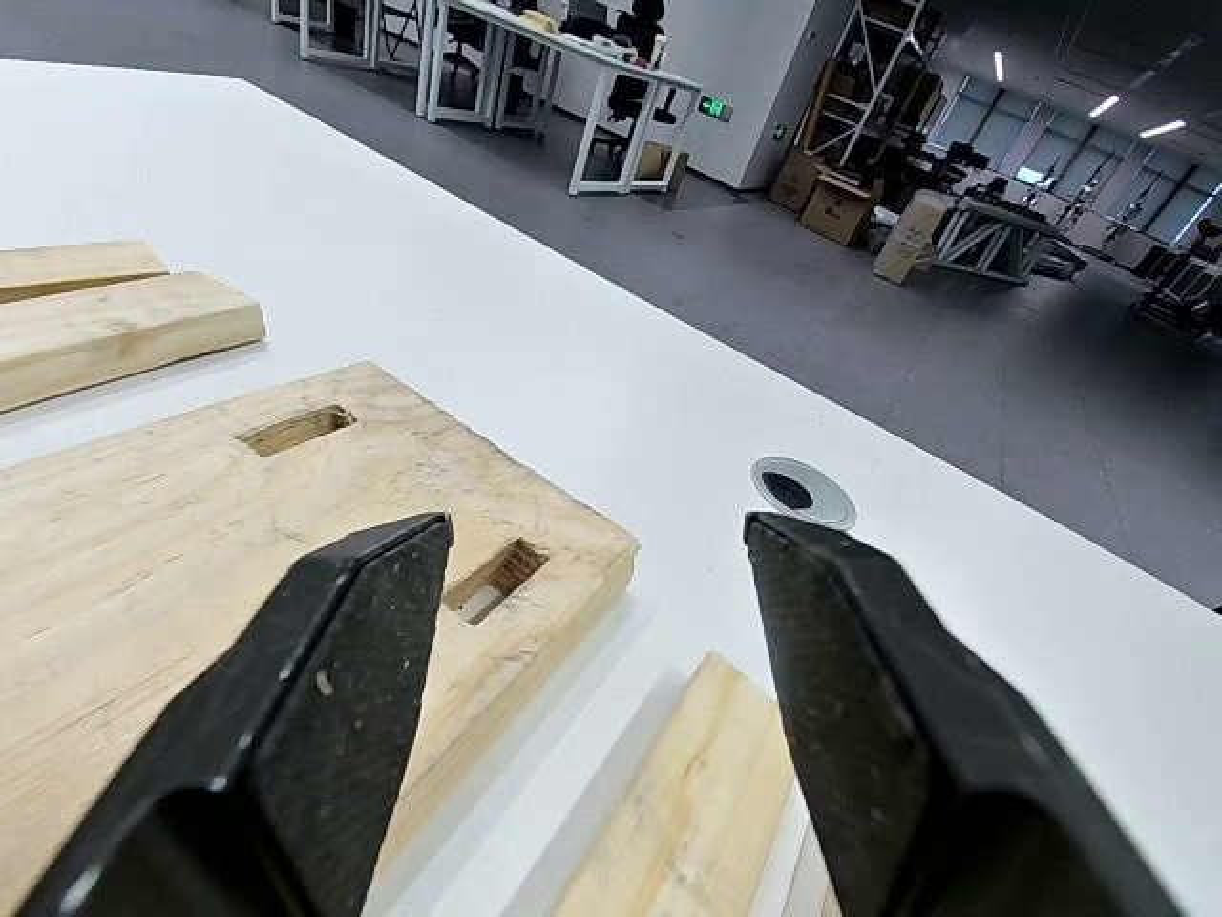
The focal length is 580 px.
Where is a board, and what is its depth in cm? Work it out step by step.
Location: (680, 849)
Edges: (632, 781), (765, 860)
Span in pixels = sqrt((765 - 632)**2 + (860 - 781)**2) = 155 px
Actual span ~ 3.6 cm
Distance from the camera = focal length * actual span / span in pixels = 580 * 3.6 / 155 = 13.5 cm
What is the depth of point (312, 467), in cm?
18.4
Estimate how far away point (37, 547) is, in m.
0.137
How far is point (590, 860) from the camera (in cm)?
12.8
